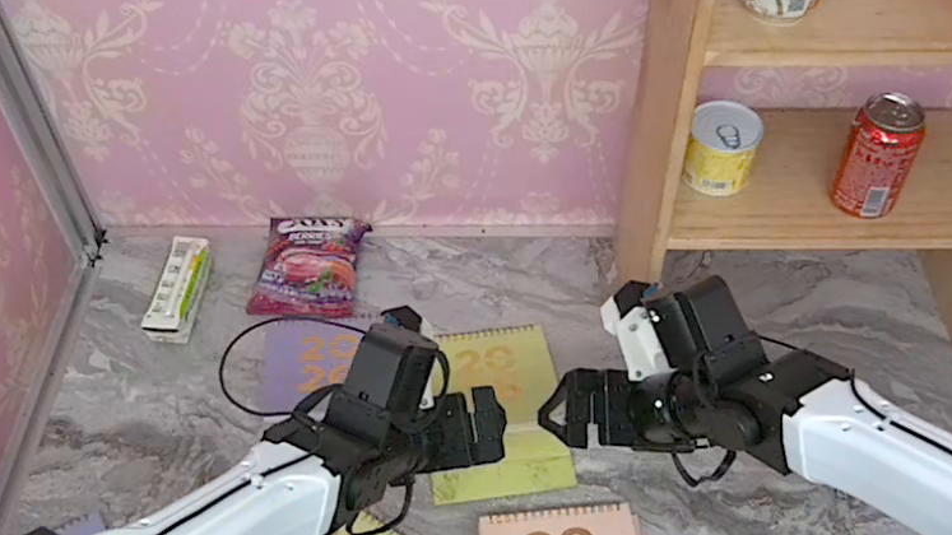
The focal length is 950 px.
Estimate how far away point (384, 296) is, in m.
1.169
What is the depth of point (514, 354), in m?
1.097
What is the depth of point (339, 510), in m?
0.650
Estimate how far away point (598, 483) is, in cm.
99.9
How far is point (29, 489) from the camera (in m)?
1.005
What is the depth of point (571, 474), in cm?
100.0
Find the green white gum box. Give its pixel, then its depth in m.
(173, 305), 1.095 m
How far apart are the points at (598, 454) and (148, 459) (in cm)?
48.5
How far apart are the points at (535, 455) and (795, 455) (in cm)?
42.2
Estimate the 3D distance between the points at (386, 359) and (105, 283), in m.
0.632
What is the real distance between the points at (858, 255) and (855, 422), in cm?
67.5
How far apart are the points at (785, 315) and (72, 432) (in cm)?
83.6
